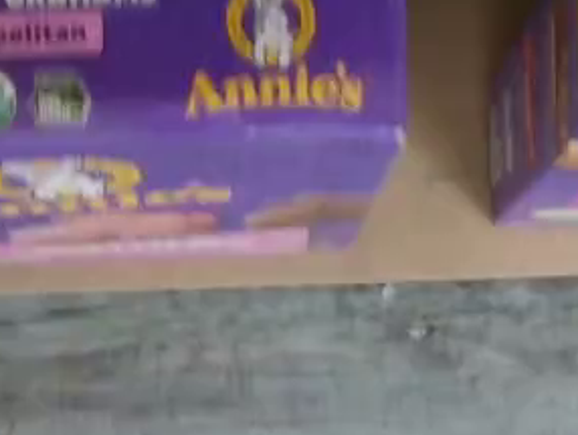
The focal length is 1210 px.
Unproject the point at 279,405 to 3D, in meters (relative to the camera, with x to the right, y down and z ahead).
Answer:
(-0.004, 0.074, 0.475)

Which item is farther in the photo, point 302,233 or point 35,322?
point 35,322

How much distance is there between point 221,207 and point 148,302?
0.670 feet

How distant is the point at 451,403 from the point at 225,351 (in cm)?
9.1

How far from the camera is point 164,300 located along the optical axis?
484mm

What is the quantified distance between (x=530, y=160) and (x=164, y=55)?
15.4 cm

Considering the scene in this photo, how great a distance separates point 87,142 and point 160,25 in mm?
24

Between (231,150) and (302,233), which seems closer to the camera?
(231,150)

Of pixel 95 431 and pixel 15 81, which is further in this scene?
pixel 95 431

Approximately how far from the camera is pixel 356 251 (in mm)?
416

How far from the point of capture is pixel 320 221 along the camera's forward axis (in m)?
0.322

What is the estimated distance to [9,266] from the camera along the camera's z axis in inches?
16.06

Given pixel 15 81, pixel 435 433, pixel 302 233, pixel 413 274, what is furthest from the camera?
pixel 435 433

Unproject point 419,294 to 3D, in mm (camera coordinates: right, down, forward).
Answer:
(52, 30, 481)

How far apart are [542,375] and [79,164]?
11.29 inches

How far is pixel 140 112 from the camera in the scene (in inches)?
8.47

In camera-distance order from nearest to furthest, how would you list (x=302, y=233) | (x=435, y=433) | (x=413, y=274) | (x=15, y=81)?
(x=15, y=81) → (x=302, y=233) → (x=413, y=274) → (x=435, y=433)

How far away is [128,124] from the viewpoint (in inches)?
8.48

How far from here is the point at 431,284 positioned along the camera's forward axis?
482 mm

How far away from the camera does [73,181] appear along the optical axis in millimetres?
247

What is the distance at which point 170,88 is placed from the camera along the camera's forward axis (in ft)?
0.706

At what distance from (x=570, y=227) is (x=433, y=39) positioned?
0.079 meters

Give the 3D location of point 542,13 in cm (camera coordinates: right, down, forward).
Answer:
(6.6, -5.3, 32.6)
